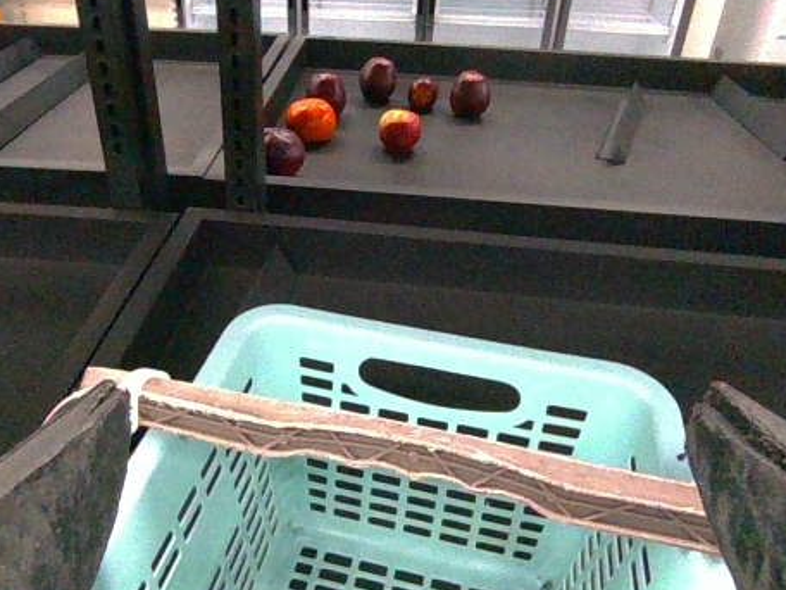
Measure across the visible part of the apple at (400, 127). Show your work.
Actual size ≈ 7.6 cm
Endpoints: (400, 109), (400, 154)
Size in pixels = 154 − 109 = 45 px
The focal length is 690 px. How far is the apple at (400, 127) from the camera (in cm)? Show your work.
Distance from the camera = focal length × actual size / size in pixels = 690 × 7.6 / 45 = 116.5 cm
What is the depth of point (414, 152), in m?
1.21
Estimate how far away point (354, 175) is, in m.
1.12
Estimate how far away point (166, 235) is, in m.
0.82
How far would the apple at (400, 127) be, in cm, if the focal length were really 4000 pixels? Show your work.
Distance from the camera = focal length × actual size / size in pixels = 4000 × 7.6 / 45 = 675.6 cm
